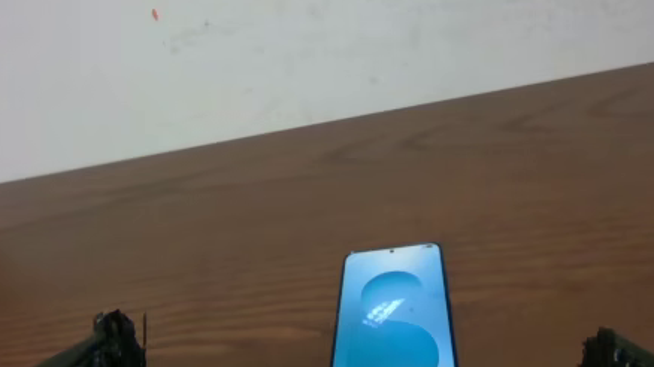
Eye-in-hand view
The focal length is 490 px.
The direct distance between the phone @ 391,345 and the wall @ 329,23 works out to 391 mm.
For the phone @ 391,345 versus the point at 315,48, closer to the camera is the phone @ 391,345.
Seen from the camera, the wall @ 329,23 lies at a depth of 558 mm.
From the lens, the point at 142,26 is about 568 mm away.
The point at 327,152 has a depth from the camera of 542 mm.
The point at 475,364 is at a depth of 272 mm.
